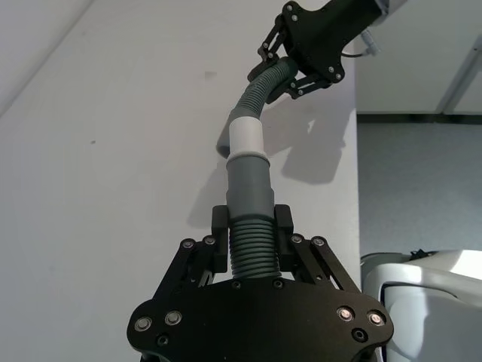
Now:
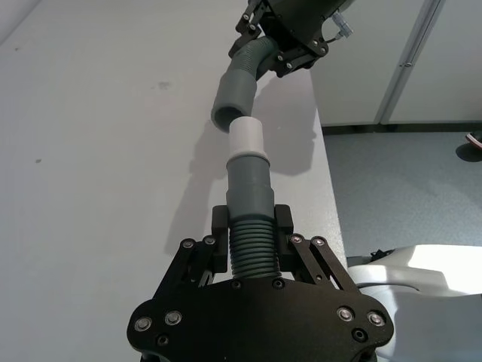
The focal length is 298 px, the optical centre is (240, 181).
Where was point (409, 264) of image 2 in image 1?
[452, 269]
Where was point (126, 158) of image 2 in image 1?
[166, 146]
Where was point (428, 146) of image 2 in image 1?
out of view
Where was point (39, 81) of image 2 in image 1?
[99, 69]
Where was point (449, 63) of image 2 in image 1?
out of view
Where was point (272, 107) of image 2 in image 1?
[309, 102]
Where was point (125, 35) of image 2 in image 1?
[177, 22]
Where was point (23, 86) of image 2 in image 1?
[86, 73]
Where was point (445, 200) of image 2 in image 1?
out of view
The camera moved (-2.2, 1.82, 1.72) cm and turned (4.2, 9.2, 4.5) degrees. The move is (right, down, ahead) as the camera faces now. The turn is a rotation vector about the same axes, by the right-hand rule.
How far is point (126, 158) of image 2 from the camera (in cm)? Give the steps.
Same point in image 1: (166, 146)
Lens distortion: small
With the camera's turn undone = (166, 146) rotated by (-4.2, -9.2, -4.5) degrees = (111, 175)
Disparity in y = 175 − 158 = 17 px
Pixels from centre = 175 − 181 = -6 px
Depth = (focal length × move down − pixels from centre × move ahead) ÷ disparity = (298 × 1.82 − (-6) × 1.72) ÷ 17 = (542.36 − (-10.32)) ÷ 17 = 552.68 ÷ 17 = 32.5 cm
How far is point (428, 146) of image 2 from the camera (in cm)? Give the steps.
Same point in image 1: out of view, so can't triangulate
Estimated depth ≈ 127.3 cm
